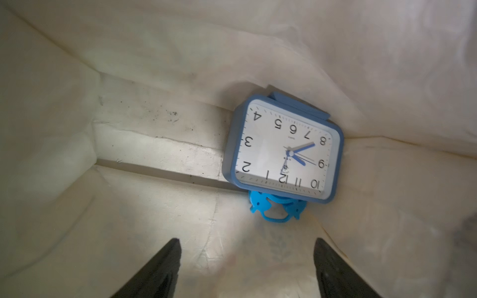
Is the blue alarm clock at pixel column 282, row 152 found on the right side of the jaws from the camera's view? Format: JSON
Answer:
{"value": true}
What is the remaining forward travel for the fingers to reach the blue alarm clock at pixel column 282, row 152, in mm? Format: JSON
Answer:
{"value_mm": 115}
